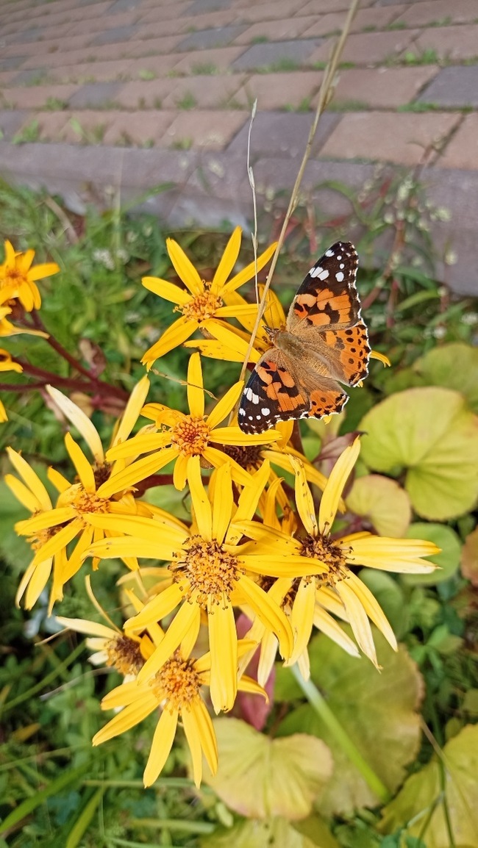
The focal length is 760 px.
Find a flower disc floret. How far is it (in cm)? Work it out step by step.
Location: (208, 570)
Edges: (186, 539), (229, 599)
Apparent size = √((229 − 186)² + (599 − 539)²) = 74 px
Actual size ≈ 1.9 cm
Distance from the camera = focal length × actual size / apparent size = 760 × 1.9 / 74 = 19.5 cm
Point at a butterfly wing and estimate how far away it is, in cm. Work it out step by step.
Location: (334, 314)
Edges: (325, 252), (340, 381)
Apparent size = √((340 − 325)² + (381 − 252)²) = 130 px
Actual size ≈ 3.8 cm
Distance from the camera = focal length × actual size / apparent size = 760 × 3.8 / 130 = 22.2 cm
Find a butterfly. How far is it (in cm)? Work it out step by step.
Location: (311, 348)
Edges: (262, 431), (357, 253)
Apparent size = √((357 − 262)² + (431 − 253)²) = 202 px
Actual size ≈ 5.8 cm
Distance from the camera = focal length × actual size / apparent size = 760 × 5.8 / 202 = 21.8 cm
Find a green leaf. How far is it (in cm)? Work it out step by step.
Location: (362, 719)
Edges: (351, 814), (374, 629)
Apparent size = √((374 − 351)² + (814 − 629)²) = 186 px
Actual size ≈ 6.3 cm
Distance from the camera = focal length × actual size / apparent size = 760 × 6.3 / 186 = 25.7 cm
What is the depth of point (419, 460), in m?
0.282
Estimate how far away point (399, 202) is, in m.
0.330
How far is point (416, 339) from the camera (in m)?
0.335
